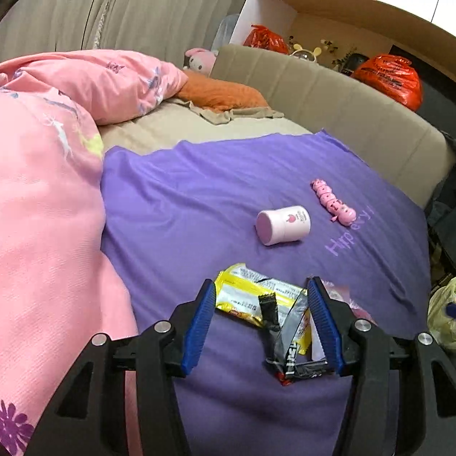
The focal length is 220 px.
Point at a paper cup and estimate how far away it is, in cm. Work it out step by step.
Pixel: (289, 224)
Edges: (256, 230), (310, 219)
Size in pixels = sqrt((310 - 256)**2 + (230 - 219)**2) = 55 px
True size ~ 8.0 cm
Distance from the camera = focal length * true size / size in pixels = 220 * 8.0 / 55 = 32.0 cm
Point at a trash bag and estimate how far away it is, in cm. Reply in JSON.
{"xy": [390, 74], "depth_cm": 69.6}
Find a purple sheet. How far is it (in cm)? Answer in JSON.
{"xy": [183, 207], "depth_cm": 30.0}
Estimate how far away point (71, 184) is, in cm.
14.2
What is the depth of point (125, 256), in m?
0.211
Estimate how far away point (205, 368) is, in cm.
15.8
